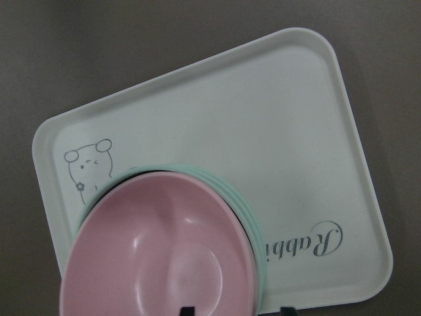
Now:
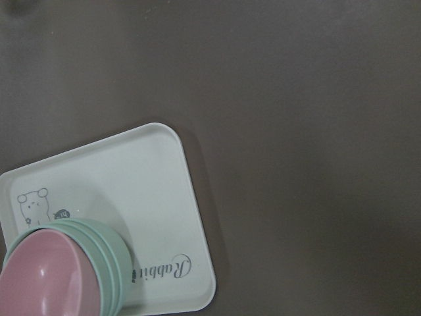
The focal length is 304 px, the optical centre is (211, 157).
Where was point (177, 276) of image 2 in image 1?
[318, 254]
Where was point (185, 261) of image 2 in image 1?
[334, 230]
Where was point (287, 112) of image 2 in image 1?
out of view
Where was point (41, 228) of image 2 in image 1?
[140, 175]
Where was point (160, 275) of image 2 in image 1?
[291, 253]
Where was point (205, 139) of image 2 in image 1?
[370, 51]
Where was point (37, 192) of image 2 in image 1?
[94, 146]
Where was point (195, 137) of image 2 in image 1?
[352, 49]
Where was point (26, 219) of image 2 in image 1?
[77, 184]
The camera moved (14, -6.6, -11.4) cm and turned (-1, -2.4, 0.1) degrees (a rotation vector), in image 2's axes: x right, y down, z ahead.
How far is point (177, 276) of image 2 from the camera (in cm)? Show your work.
In image 1: (318, 254)
Lens distortion: small
With the camera's turn undone = (318, 254) rotated by (1, 2.4, -0.1) degrees = (332, 249)
Shift in x = 332 − 177 = 155 px
Pixels from centre = 332 − 211 = 121 px
Depth = (focal length × move right − pixels from centre × move ahead) / shift = (304 × 14 − 121 × (-11.4)) / 155 = (4256 − (-1379.4)) / 155 = 5635.4 / 155 = 36.4 cm
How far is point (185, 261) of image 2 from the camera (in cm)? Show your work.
In image 1: (334, 230)
Lens distortion: small
With the camera's turn undone = (334, 230) rotated by (1, 2.4, -0.1) degrees = (349, 225)
Shift in x = 349 − 185 = 164 px
Pixels from centre = 349 − 211 = 138 px
Depth = (focal length × move right − pixels from centre × move ahead) / shift = (304 × 14 − 138 × (-11.4)) / 164 = (4256 − (-1573.2)) / 164 = 5829.2 / 164 = 35.5 cm
